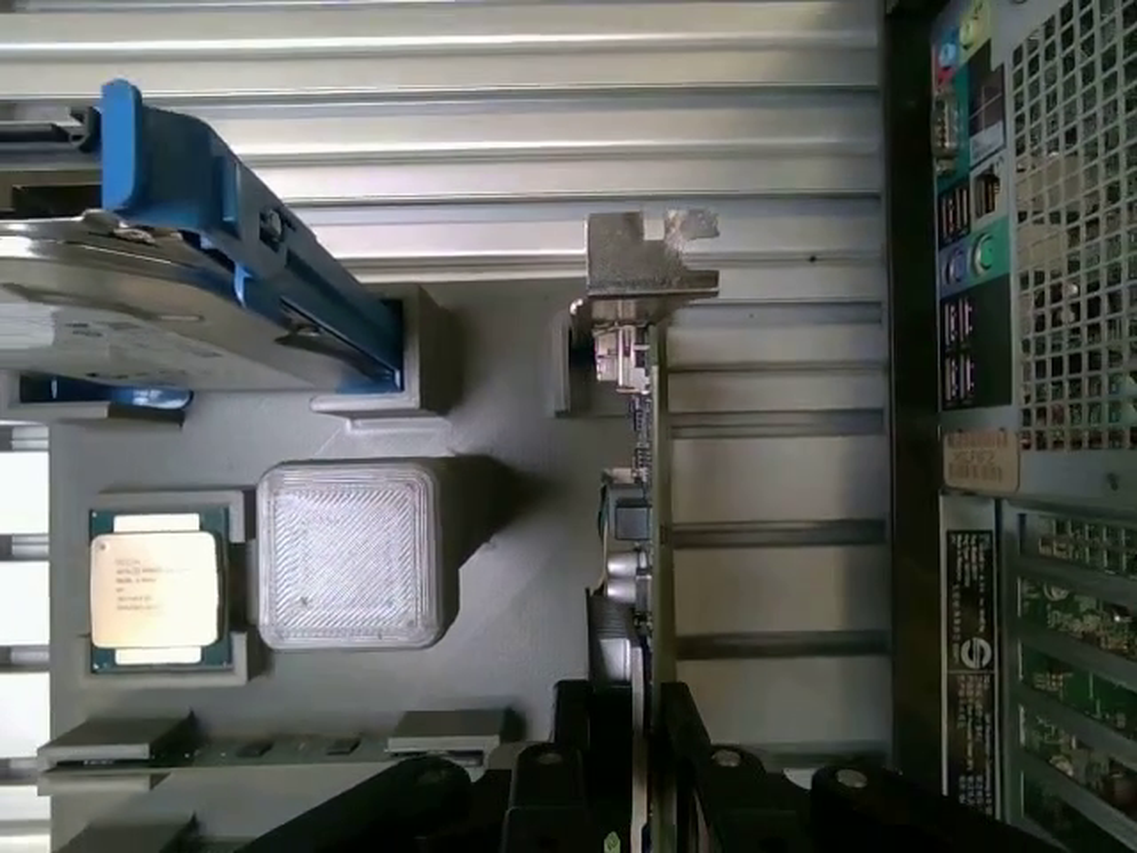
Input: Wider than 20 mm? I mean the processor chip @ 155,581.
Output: yes
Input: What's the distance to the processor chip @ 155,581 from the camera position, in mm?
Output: around 226 mm
